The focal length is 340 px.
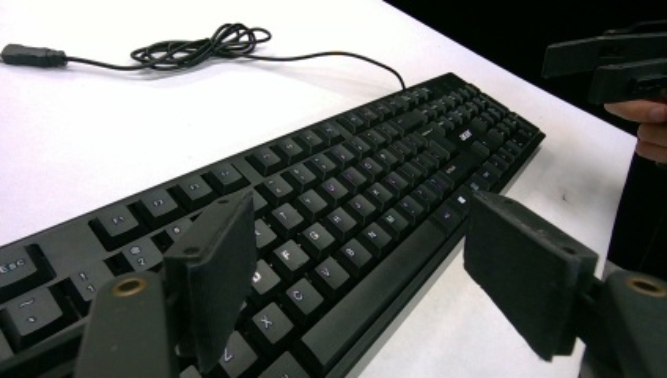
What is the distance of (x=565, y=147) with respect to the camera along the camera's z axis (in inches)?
15.40

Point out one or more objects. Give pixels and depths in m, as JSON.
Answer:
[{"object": "keys", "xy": [378, 180], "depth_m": 0.231}]

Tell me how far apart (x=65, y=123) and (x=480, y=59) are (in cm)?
53.9

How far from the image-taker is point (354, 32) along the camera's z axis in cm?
46.0

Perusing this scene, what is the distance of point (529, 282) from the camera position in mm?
75

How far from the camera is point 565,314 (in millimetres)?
67

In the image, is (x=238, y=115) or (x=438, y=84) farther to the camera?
(x=438, y=84)

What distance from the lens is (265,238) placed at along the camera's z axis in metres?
0.168

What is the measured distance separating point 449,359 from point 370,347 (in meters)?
0.049

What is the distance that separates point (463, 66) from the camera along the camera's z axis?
48.2 centimetres

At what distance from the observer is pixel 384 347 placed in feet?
0.551

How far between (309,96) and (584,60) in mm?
225

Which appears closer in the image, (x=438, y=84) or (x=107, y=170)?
(x=107, y=170)

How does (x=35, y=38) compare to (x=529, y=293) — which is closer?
(x=529, y=293)

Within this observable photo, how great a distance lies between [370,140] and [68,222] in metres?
0.183

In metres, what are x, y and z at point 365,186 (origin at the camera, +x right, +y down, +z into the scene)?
(0.021, -0.002, 0.220)

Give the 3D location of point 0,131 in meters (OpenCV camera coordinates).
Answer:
(-0.190, -0.033, 0.194)

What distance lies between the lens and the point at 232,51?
31.7cm
